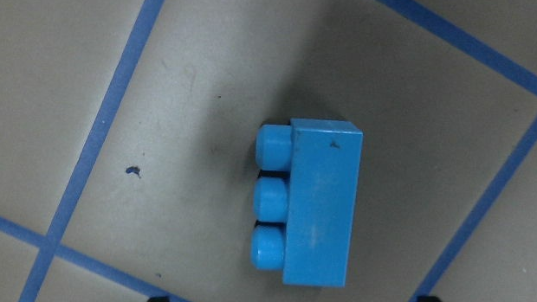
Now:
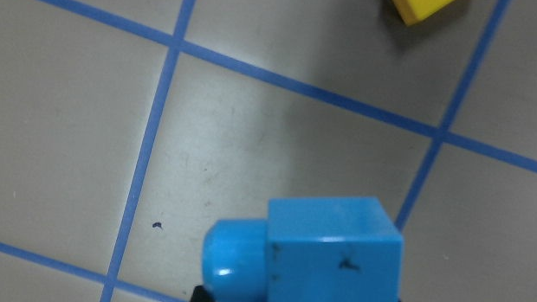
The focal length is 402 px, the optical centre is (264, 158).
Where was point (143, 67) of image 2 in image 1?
out of view
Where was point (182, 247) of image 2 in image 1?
[167, 208]
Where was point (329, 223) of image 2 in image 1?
moved
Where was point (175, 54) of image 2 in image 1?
out of view
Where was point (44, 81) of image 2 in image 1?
out of view
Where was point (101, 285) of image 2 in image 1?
[36, 249]
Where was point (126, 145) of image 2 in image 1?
[102, 35]
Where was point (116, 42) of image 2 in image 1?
out of view
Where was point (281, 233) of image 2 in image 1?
moved
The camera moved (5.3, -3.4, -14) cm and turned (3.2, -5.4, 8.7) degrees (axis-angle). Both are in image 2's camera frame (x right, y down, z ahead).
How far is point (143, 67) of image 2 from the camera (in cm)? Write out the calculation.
Same point in image 1: out of view, so can't triangulate
Depth ≈ 37.6 cm
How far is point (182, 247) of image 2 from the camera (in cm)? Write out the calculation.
Same point in image 1: (167, 208)
Lens distortion: small
Corrected for the turn = (167, 208) rotated by (-3.2, 5.4, -8.7) degrees = (216, 241)
Disparity in x = 216 - 182 = 34 px
Pixels from centre = 216 - 264 = -48 px
Depth = (focal length * move right - pixels from centre * move ahead) / disparity = (402 * 5.3 - (-48) * (-14)) / 34 = (2130.6 - 672) / 34 = 1458.6 / 34 = 42.9 cm
